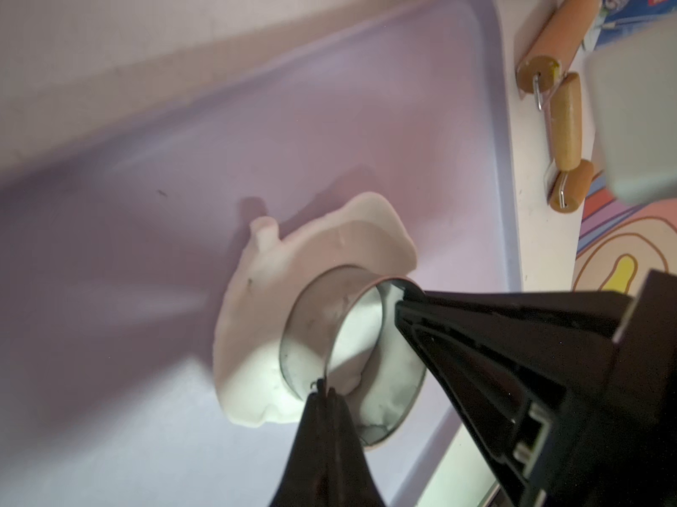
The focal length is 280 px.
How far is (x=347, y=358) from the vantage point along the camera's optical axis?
0.487 ft

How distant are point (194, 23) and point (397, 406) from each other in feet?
0.54

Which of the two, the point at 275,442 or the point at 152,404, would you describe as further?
the point at 275,442

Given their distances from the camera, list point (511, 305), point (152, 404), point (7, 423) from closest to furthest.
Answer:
1. point (7, 423)
2. point (152, 404)
3. point (511, 305)

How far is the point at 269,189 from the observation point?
0.11m

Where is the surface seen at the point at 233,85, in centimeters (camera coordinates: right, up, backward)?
(-3.6, 5.3, -9.3)

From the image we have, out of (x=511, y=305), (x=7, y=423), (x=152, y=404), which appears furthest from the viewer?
(x=511, y=305)

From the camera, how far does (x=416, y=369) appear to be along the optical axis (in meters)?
0.14

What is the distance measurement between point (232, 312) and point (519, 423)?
0.350 feet

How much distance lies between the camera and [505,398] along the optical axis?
111 mm

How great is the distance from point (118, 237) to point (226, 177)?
3.7 centimetres

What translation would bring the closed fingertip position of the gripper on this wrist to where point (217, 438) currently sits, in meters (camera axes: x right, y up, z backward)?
(-0.044, -0.021, -0.017)

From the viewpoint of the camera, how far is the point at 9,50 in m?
0.06

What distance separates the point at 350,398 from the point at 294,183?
0.11m

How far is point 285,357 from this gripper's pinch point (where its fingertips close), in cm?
3.1

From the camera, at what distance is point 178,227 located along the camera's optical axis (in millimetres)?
90

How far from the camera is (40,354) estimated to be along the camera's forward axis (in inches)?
2.91

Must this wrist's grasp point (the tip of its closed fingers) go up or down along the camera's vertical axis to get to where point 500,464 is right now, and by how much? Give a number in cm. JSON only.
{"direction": "down", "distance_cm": 2.4}

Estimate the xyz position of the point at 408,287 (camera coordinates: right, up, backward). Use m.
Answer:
(0.031, -0.014, -0.129)

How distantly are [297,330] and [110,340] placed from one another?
62mm

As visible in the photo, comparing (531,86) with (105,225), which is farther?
(531,86)

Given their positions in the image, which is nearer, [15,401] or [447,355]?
[15,401]

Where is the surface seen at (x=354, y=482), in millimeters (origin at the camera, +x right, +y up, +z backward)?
(3, -45, -61)

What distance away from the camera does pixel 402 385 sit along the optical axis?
14.5 centimetres

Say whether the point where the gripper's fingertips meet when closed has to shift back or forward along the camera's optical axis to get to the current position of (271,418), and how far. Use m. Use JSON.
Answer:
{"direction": "forward", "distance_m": 0.028}

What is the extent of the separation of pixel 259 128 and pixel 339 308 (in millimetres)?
68

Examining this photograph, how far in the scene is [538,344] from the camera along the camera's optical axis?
3.81 inches
